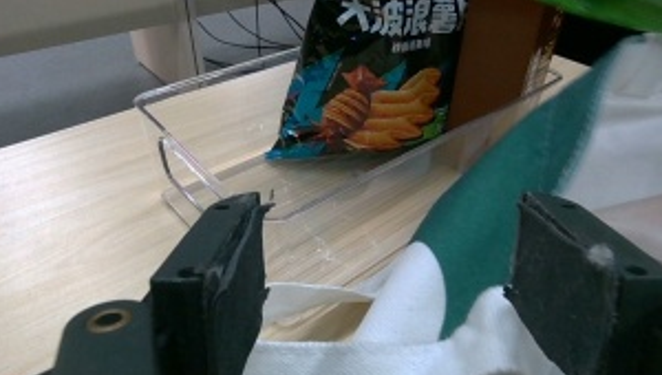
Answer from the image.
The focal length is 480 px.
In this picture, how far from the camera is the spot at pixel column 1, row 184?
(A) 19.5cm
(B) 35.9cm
B
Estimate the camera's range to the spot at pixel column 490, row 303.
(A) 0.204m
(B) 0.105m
B
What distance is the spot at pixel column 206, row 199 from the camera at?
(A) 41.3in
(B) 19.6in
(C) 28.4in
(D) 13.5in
D
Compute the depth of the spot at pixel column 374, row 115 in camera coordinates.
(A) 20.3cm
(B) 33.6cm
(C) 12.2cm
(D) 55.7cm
B
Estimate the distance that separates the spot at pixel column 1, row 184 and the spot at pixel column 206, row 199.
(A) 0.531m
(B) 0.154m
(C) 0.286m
B
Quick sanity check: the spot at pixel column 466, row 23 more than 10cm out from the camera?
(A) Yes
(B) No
A
